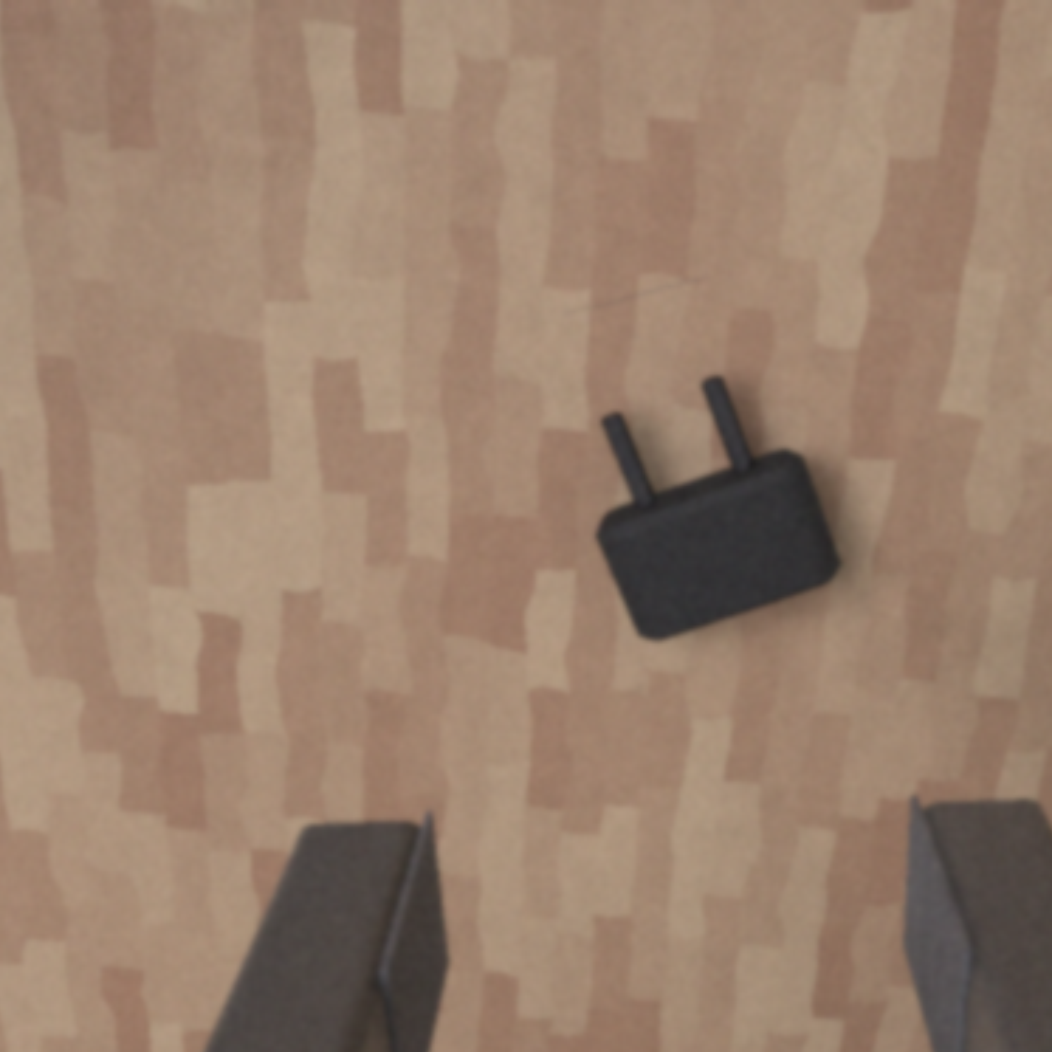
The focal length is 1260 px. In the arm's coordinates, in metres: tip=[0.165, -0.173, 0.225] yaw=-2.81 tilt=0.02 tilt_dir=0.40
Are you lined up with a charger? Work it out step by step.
Charger: at (714, 531)
Spot straight below the gripper: (672, 460)
Gap right in the image ≈ 0.007 m
Gap up in the image ≈ -0.009 m
Image right, in the arm's axes = (cos(yaw), sin(yaw)) = (cos(-2.81), sin(-2.81)) = (-0.946, -0.326)
Image up, in the arm's axes = (-sin(yaw), cos(yaw)) = (0.326, -0.946)
Move = gap right * image right + gap up * image up = 0.007 * (-0.946, -0.326) + (-0.009) * (0.326, -0.946) = (-0.010, 0.006) m
Goal = tip + move = (0.165, -0.173) + (-0.010, 0.006) = (0.155, -0.167) m
Distance to move = sqrt((-0.010)^2 + 0.006^2) = 0.012 m
Lined up (within 0.02 m)? 0.012 < 0.02, so yes
